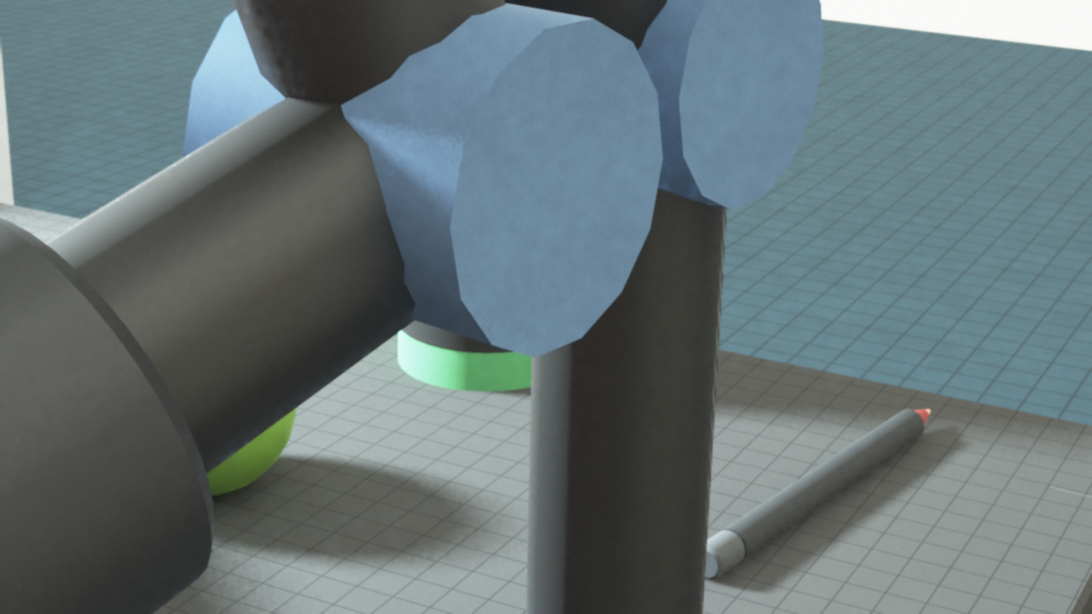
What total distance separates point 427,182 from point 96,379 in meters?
0.06

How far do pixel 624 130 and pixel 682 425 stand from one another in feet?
0.37

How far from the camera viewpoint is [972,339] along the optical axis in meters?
2.79

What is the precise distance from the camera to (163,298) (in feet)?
0.81

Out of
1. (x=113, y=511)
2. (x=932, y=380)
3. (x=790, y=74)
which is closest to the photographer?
(x=113, y=511)

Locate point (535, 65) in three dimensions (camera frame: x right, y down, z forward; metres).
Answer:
(-0.002, -0.035, 0.268)

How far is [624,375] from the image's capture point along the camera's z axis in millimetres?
379

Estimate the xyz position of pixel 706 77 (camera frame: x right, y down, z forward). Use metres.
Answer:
(0.030, -0.044, 0.346)

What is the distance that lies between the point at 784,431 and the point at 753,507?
0.205 feet

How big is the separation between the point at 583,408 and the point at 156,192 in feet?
0.47

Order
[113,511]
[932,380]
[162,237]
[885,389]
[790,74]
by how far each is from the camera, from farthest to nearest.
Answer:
[932,380], [885,389], [790,74], [162,237], [113,511]

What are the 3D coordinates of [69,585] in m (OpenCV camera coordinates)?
(-0.059, 0.035, 0.228)

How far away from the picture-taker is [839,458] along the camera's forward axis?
595 millimetres

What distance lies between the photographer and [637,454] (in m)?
0.39

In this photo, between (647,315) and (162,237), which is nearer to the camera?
(162,237)

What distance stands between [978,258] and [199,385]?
9.906 feet

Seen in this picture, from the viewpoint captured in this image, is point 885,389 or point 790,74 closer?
point 790,74

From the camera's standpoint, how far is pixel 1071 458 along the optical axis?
625mm

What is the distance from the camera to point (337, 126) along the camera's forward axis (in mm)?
271

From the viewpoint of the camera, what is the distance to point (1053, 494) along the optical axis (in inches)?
23.54

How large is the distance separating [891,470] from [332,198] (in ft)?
1.26

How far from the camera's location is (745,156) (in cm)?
36.4

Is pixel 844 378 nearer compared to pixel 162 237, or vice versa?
pixel 162 237
